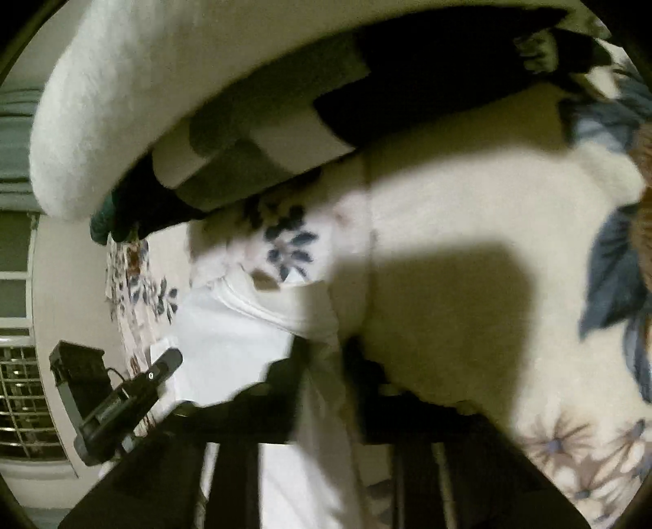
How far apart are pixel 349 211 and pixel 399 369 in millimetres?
83

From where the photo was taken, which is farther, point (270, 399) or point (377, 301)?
point (377, 301)

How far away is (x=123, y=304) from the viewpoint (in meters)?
0.540

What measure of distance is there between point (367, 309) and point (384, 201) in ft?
0.176

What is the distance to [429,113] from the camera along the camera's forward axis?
83 millimetres

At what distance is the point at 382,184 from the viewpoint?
116 millimetres

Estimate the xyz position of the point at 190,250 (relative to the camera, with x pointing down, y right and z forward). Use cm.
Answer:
(-2.9, -14.6, 25.0)

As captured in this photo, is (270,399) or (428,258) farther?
(428,258)

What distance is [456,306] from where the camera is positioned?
0.095m

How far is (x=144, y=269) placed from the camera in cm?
38.3

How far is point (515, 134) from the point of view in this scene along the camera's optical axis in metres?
0.072

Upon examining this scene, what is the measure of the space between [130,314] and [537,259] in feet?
2.247

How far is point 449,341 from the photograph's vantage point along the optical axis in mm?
97

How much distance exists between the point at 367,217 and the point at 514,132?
8.6 cm

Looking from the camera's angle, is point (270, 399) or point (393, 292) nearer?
point (270, 399)

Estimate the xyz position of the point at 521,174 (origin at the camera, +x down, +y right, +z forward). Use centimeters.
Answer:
(-4.3, 8.3, 7.4)

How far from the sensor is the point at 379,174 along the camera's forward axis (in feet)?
0.382
